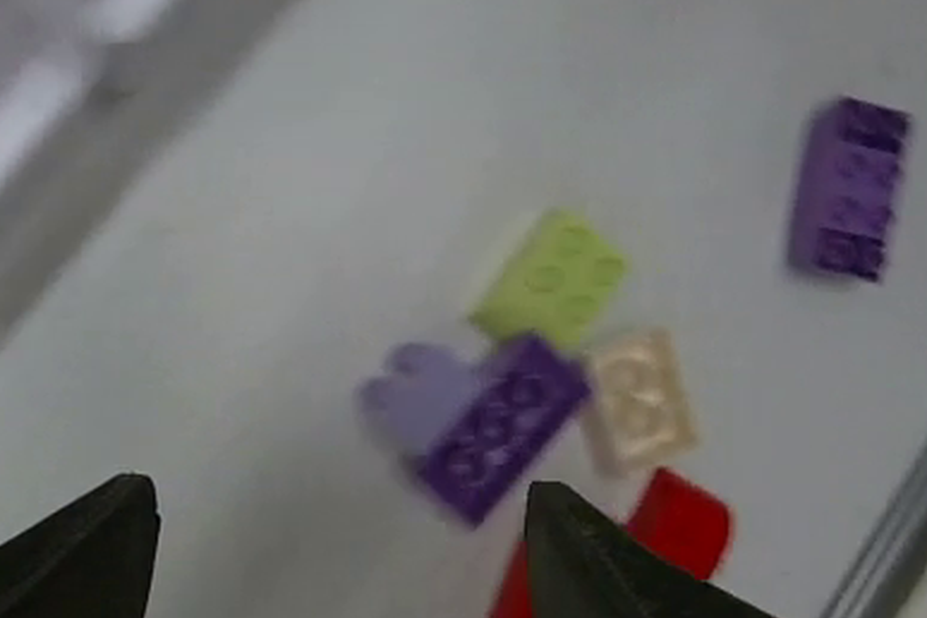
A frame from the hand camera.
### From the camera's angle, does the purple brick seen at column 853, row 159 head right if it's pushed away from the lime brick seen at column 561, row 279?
Yes.

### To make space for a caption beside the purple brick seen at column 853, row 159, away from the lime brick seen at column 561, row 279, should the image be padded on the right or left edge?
Right.

